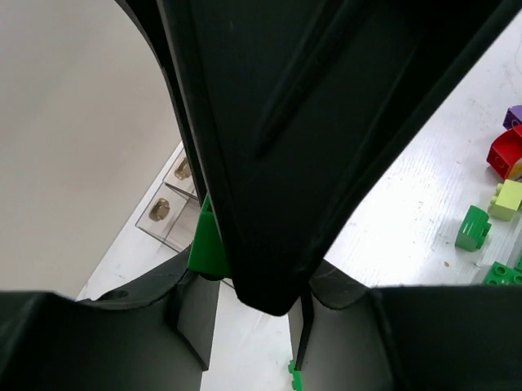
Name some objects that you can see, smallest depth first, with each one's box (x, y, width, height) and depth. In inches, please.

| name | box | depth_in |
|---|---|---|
| yellow toy block | [489, 179, 33, 42] | 12.8 |
| clear plastic box | [136, 184, 64, 68] | 20.8 |

